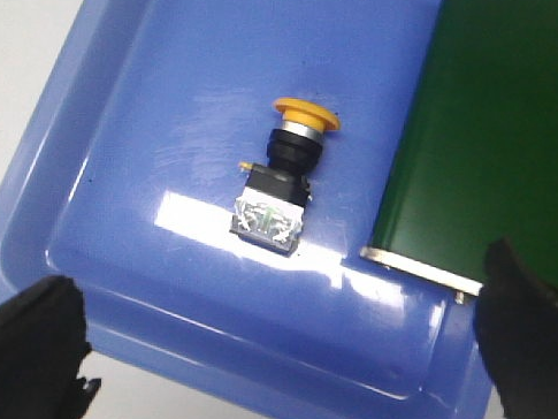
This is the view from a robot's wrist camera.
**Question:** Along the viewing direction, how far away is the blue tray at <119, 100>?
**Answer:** 32.5cm.

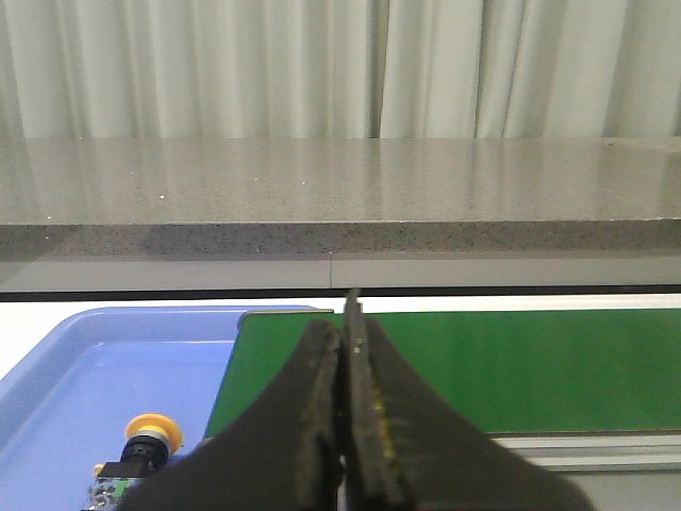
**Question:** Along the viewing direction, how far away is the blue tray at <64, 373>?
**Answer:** 46.9cm.

